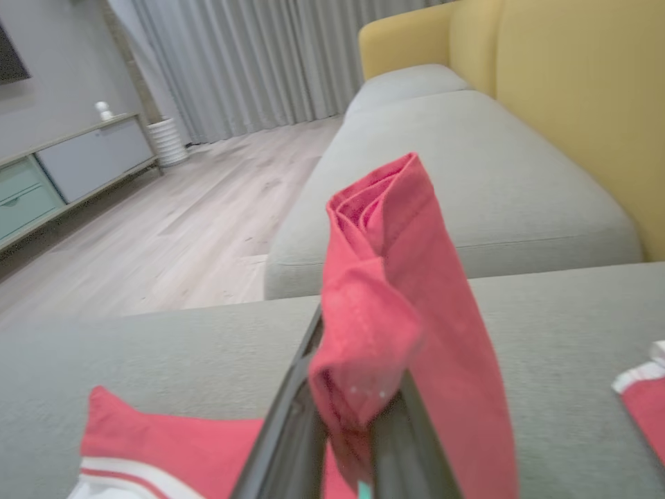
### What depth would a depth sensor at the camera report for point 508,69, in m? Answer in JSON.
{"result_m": 1.093}

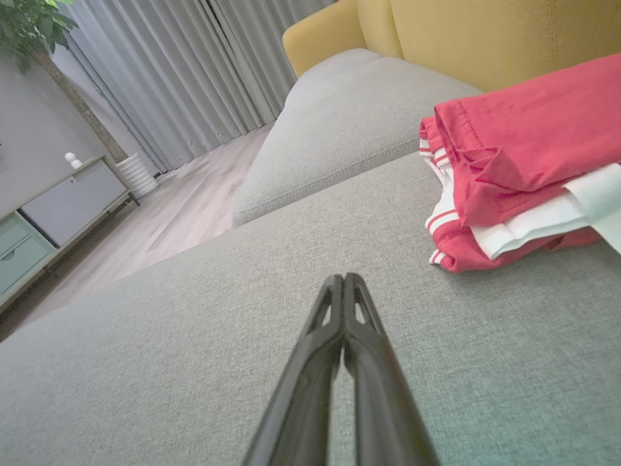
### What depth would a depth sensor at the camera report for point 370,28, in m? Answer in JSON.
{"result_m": 1.866}

